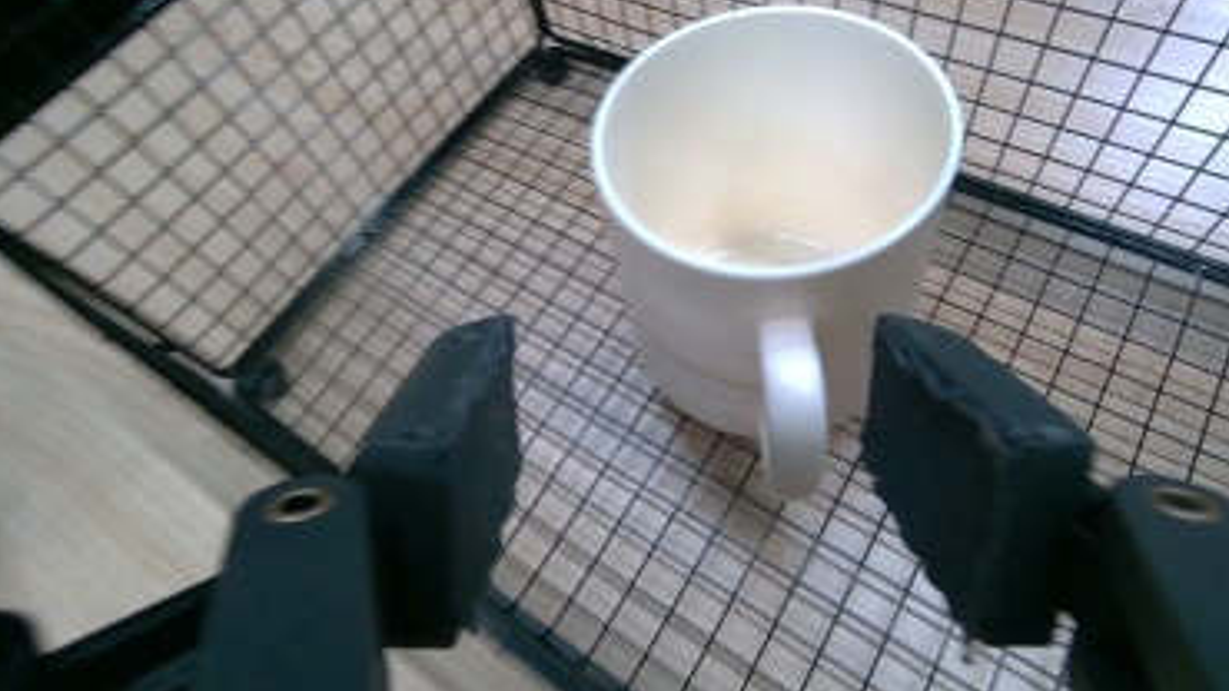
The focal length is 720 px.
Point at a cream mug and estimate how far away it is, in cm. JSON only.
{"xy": [778, 210], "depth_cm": 23.0}
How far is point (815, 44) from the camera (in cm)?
18.4
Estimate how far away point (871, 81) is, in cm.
18.2
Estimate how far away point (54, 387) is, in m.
0.285
